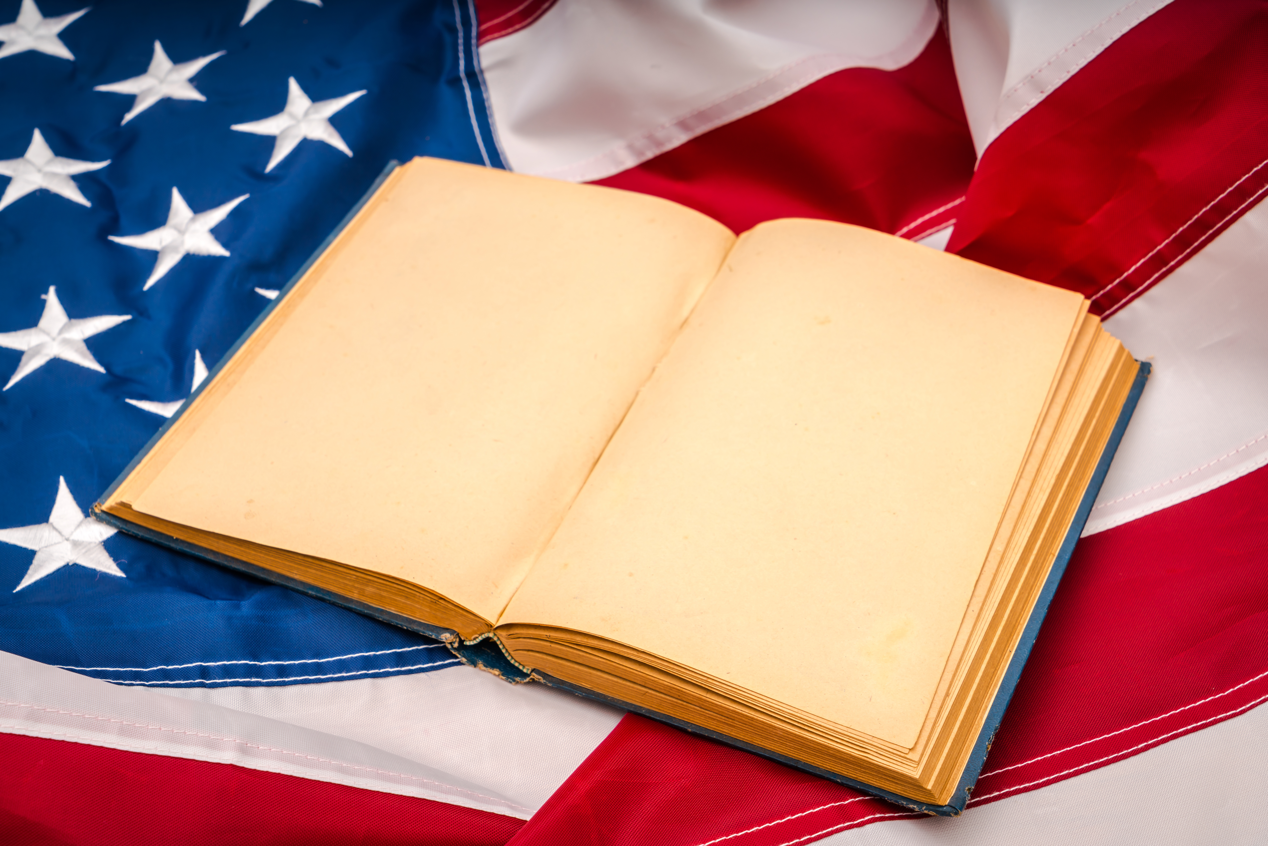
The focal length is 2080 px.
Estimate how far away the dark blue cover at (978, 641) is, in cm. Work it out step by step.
Edge pixels: (550, 683), (1150, 364)
Real span ≈ 21.3 cm
Span in pixels = √((1150 - 550)² + (683 - 364)²) = 680 px
Distance from the camera = focal length × real span / span in pixels = 2080 × 21.3 / 680 = 65.2 cm
